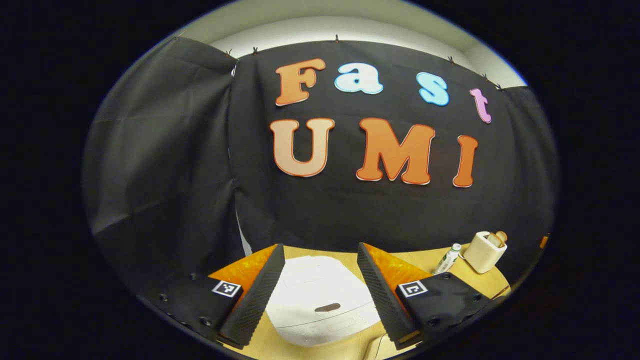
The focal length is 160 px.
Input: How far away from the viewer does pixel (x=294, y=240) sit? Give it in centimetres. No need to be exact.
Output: 86 cm
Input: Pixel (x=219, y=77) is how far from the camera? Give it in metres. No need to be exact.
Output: 0.61 m
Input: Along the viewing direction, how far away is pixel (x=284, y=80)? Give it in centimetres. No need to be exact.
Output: 70 cm
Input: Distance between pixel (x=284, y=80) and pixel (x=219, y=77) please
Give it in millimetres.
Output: 423 mm
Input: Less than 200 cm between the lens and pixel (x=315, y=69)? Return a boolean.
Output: True
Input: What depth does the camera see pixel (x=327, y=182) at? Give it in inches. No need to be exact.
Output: 30 in
